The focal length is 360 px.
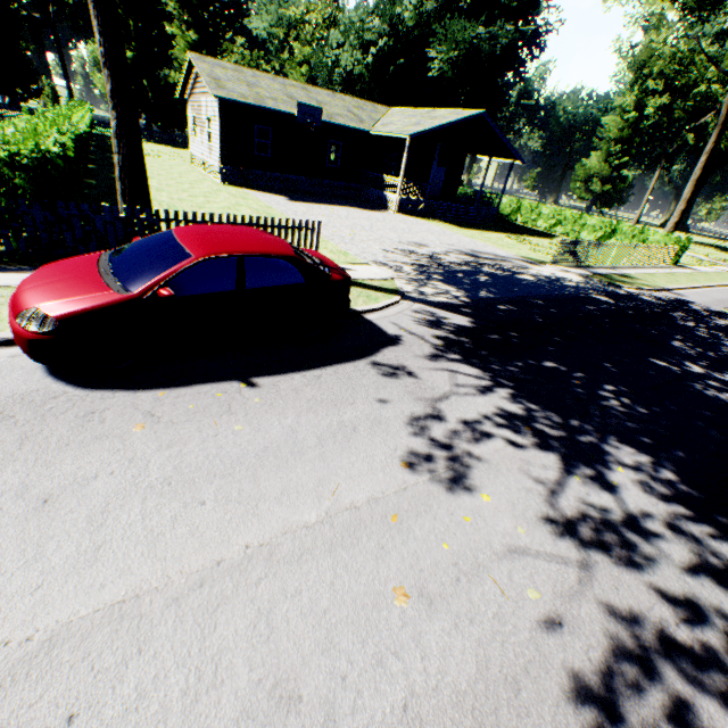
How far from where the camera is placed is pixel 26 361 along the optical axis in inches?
194

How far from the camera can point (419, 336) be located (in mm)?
7746

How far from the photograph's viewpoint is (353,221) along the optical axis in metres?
19.1

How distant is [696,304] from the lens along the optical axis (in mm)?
15406

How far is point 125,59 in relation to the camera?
8.11 m

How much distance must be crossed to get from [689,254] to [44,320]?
47.3 m

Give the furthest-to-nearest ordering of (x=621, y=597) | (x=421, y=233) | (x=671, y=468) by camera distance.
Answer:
1. (x=421, y=233)
2. (x=671, y=468)
3. (x=621, y=597)

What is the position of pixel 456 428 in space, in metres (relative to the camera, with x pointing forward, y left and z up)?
(5.20, -1.33, -0.92)

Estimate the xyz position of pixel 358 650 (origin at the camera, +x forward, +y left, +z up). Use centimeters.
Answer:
(269, 4, -211)

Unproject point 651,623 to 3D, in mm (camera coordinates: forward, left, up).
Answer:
(3225, -2544, -2303)

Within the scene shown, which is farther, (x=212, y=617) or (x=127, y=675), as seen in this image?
(x=212, y=617)

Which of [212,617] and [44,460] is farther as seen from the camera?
[44,460]

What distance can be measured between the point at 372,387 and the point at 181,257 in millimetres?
3351

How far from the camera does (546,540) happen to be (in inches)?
149

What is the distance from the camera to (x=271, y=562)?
313cm

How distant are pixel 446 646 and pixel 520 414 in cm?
375

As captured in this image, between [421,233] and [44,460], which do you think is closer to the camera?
[44,460]

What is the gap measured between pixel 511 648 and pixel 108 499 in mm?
3702

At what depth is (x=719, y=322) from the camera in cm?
1319

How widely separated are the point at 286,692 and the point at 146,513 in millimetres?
1914

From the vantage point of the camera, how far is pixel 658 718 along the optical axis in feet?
8.65

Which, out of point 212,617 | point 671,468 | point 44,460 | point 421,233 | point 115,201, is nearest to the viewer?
point 212,617

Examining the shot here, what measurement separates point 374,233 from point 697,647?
16519 millimetres
